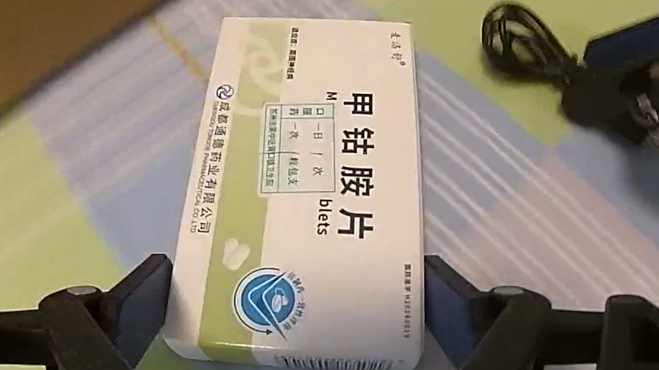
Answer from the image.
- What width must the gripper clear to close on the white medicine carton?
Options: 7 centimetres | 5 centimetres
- 7 centimetres
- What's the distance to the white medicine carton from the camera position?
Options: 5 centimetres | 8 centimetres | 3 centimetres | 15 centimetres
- 15 centimetres
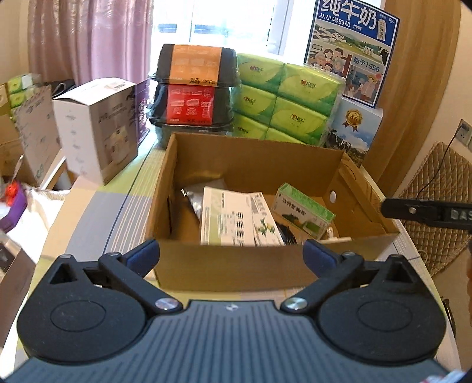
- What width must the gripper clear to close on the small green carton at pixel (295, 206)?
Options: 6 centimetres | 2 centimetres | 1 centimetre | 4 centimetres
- 6 centimetres
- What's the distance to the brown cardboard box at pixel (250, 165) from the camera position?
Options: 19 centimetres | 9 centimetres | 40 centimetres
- 40 centimetres
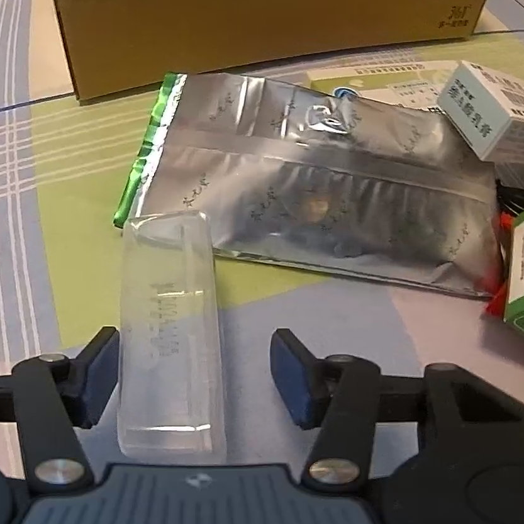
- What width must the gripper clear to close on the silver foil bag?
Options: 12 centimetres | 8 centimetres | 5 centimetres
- 8 centimetres
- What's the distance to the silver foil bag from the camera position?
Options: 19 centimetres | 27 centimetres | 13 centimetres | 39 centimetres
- 19 centimetres
